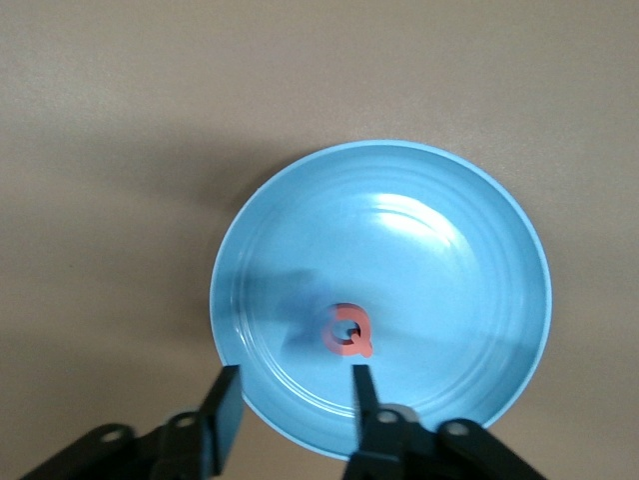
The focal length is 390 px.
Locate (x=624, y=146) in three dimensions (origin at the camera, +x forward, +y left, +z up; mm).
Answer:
(225, -178, 56)

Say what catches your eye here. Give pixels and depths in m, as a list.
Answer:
- round light-blue plate (449, 231): 0.235 m

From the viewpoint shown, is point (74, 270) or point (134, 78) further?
point (74, 270)

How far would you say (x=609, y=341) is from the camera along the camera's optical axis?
246 mm

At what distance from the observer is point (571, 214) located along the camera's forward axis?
0.234m

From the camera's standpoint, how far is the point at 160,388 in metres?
0.268

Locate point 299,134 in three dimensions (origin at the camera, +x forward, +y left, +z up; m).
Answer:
(0.233, 0.014, 0.065)

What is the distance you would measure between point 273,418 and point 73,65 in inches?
9.77

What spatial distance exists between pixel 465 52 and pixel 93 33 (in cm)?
21.9

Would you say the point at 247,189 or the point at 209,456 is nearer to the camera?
the point at 209,456

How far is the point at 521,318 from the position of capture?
23.1cm

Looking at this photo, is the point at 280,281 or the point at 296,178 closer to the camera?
the point at 296,178

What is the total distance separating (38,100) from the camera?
236 mm

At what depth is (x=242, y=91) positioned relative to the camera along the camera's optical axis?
230 mm

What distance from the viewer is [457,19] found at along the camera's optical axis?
21.8 cm

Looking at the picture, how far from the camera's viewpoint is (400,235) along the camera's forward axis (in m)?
0.238

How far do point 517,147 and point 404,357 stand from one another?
14.7 cm

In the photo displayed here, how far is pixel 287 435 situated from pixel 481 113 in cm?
22.8
